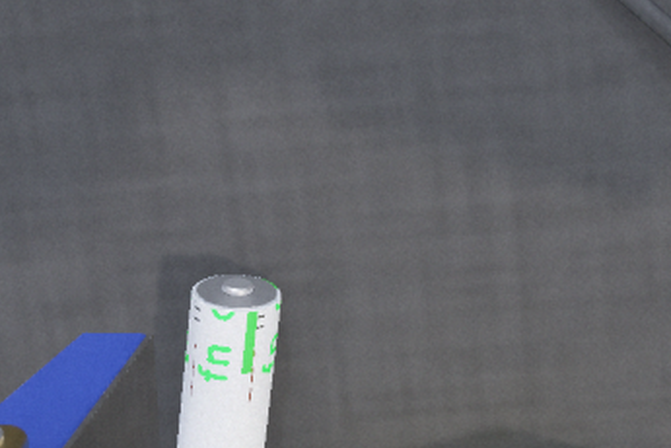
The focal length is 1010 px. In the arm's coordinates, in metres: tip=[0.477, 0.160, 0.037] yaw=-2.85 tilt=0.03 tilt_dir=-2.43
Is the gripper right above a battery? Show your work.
Battery: at (222, 417)
Going straight down, the gripper lands at: (560, 233)
Offset right in the picture ~ -0.055 m
Offset up in the picture ~ -0.026 m
Picture right, in the arm's axes = (cos(yaw), sin(yaw)) = (cos(-2.85), sin(-2.85)) = (-0.958, -0.287)
Picture up, in the arm's axes = (-sin(yaw), cos(yaw)) = (0.287, -0.958)
Move = offset right * picture right + offset up * picture up = -0.055 * (-0.958, -0.287) + (-0.026) * (0.287, -0.958) = (0.045, 0.041) m
Target = tip + move = (0.477, 0.160) + (0.045, 0.041) = (0.522, 0.201) m
Length of the move = sqrt(0.045**2 + 0.041**2) = 0.061 m
Lined up (within 0.02 m)? 0.061 >= 0.02, so no
